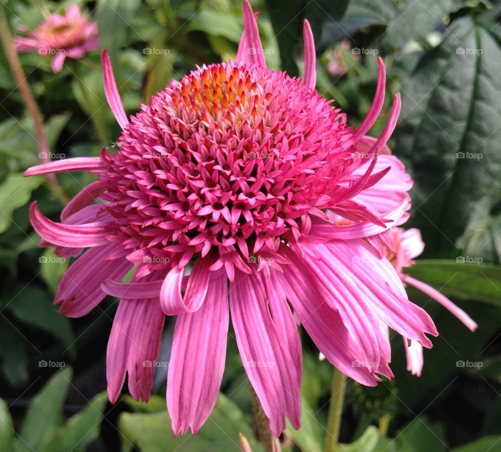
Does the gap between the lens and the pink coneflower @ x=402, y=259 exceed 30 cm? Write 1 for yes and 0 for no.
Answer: 0
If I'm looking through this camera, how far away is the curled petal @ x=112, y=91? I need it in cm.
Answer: 16.1 cm
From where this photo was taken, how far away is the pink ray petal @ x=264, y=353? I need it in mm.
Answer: 133 mm
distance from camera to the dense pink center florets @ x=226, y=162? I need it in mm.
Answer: 142 mm
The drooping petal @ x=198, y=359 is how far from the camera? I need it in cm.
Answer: 13.3 cm
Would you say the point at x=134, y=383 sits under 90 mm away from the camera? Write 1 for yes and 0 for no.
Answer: 0
